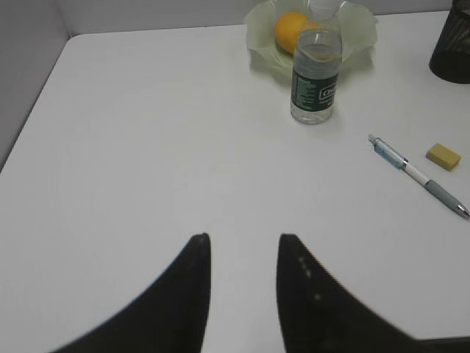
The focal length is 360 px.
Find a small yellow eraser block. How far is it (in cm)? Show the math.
Location: (443, 157)
Edges: (438, 165), (448, 148)
Apparent span = sqrt((448 - 438)**2 + (165 - 148)**2) = 20 px
Actual span ~ 2.5 cm
Distance = focal length * actual span / apparent span = 360 * 2.5 / 20 = 45.0 cm
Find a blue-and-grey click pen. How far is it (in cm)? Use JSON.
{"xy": [419, 176], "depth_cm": 42.5}
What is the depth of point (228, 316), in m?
0.339
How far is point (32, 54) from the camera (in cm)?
56.6
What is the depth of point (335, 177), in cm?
44.0
